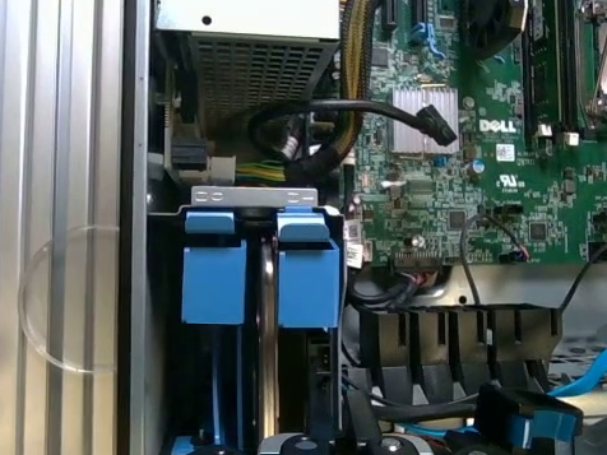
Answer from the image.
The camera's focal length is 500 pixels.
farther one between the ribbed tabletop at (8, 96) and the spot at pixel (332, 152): ribbed tabletop at (8, 96)
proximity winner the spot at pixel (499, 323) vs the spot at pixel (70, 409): spot at pixel (499, 323)
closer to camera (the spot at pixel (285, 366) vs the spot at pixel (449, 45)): spot at pixel (285, 366)
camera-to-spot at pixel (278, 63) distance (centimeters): 19.3
